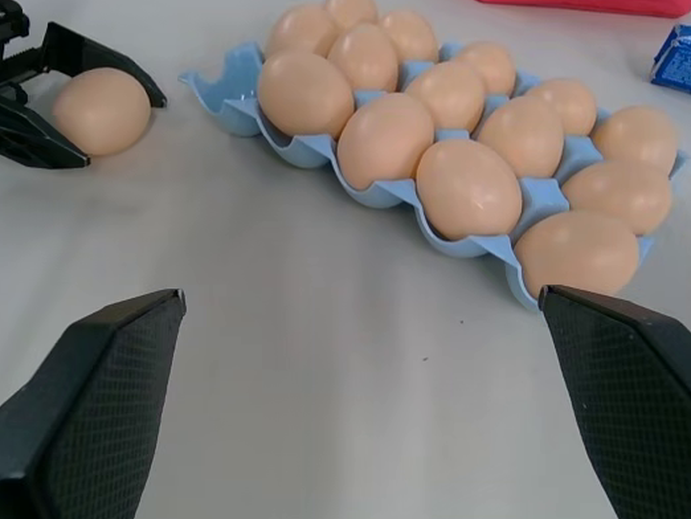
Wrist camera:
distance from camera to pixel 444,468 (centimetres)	18.0
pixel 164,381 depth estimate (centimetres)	9.0
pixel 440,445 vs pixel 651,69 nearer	pixel 440,445
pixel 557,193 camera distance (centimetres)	23.9
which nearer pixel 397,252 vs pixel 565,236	pixel 565,236
